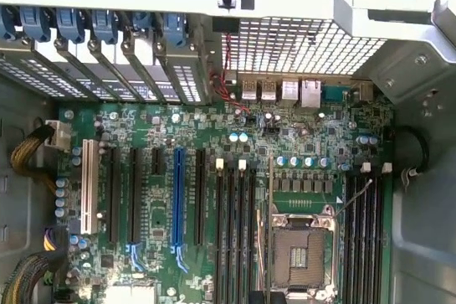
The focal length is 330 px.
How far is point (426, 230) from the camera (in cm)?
26.9
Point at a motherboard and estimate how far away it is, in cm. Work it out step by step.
Location: (176, 194)
Edge pixels: (70, 239), (389, 225)
Apparent size = sqrt((389 - 70)**2 + (239 - 225)**2) = 319 px
Actual size ~ 30.3 cm
Distance from the camera = focal length * actual size / apparent size = 330 * 30.3 / 319 = 31.3 cm
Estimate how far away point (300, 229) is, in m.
0.316
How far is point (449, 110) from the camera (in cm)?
23.8
